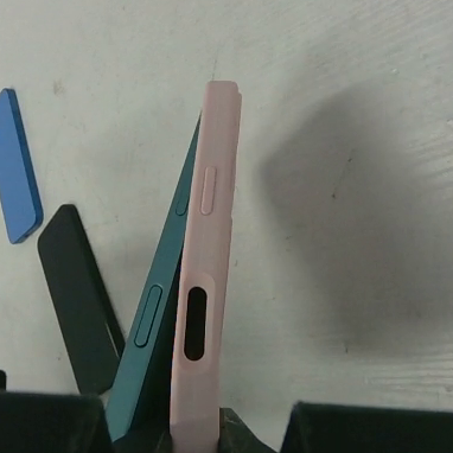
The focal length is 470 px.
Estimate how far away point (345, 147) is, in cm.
19.4
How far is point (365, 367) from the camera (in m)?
0.20
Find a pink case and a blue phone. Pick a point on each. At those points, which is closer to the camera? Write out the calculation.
Pink case: at (193, 400), depth ≈ 9.7 cm
Blue phone: at (20, 204), depth ≈ 44.0 cm
Depths: 9.7 < 44.0
Closer: pink case
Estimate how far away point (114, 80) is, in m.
0.31
